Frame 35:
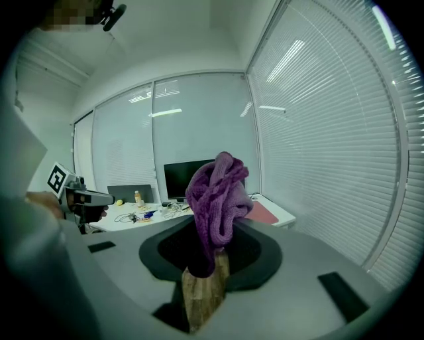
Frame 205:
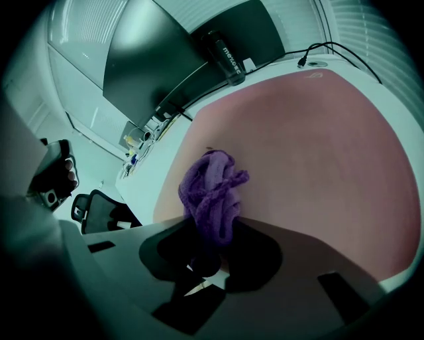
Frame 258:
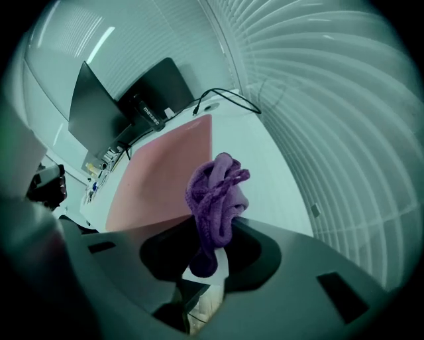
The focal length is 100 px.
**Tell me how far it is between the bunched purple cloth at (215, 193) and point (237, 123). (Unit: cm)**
21.6

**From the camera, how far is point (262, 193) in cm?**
13.7

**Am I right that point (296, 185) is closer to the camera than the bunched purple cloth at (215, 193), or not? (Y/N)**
N.

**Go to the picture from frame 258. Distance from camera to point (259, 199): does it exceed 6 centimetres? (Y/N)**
Y.

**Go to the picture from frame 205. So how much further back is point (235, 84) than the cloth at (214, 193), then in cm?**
20.6

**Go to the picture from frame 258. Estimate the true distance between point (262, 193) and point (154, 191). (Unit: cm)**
23.9

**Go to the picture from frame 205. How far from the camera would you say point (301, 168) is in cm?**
9.0

